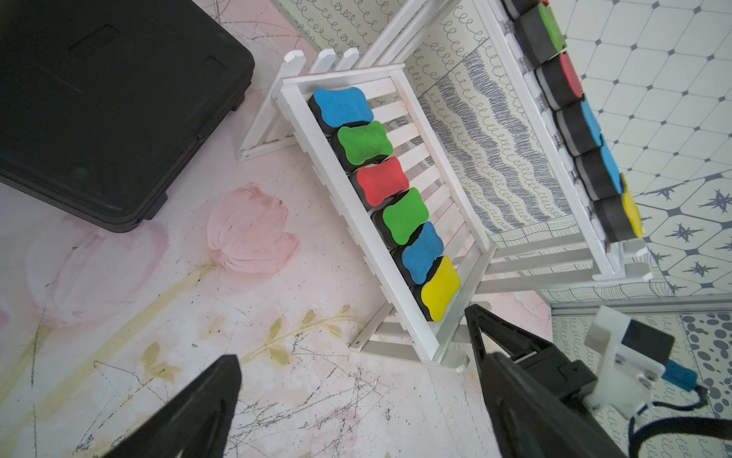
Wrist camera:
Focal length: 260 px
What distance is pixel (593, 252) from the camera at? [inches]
9.1 in
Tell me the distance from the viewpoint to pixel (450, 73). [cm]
45.6 cm
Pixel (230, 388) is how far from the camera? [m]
0.091 m
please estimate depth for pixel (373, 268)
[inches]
8.9 in
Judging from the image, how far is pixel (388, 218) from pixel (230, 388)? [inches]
7.2 in
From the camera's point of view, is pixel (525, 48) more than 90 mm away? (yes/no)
yes
